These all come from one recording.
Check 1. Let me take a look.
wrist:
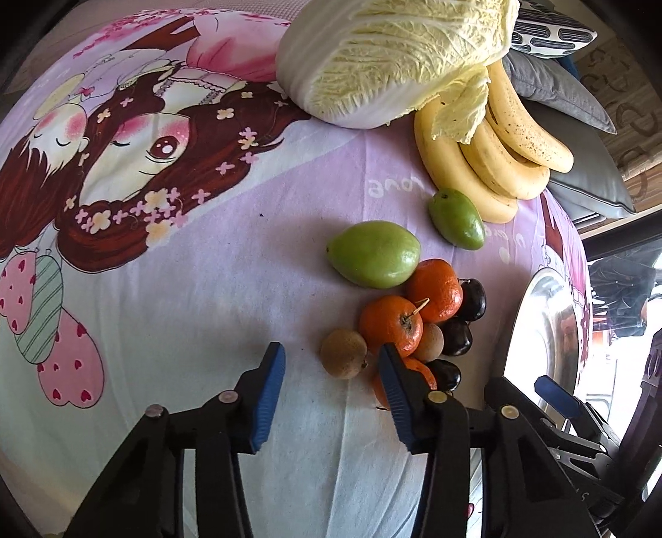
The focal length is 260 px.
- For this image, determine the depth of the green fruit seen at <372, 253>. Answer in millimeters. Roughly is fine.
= 129
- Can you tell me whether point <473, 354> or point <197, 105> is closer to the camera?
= point <197, 105>
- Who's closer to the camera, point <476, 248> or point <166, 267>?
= point <166, 267>
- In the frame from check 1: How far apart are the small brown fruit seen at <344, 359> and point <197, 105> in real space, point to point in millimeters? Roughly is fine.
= 203
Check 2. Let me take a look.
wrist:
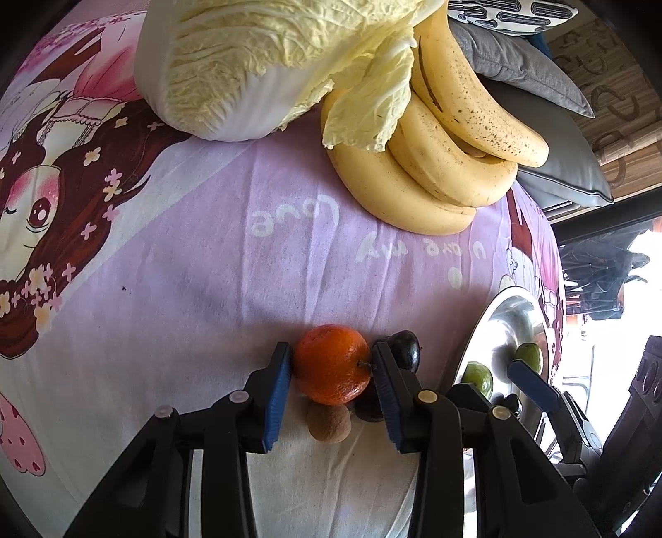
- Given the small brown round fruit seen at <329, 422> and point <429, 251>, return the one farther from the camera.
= point <429, 251>
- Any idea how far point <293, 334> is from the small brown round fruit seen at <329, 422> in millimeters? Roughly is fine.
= 51
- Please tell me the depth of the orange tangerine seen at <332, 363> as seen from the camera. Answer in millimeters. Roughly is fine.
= 110
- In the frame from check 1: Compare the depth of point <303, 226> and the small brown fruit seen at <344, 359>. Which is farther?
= point <303, 226>
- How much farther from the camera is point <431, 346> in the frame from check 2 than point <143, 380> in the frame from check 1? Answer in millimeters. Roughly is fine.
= 69
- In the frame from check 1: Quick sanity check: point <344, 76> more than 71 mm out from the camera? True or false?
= True
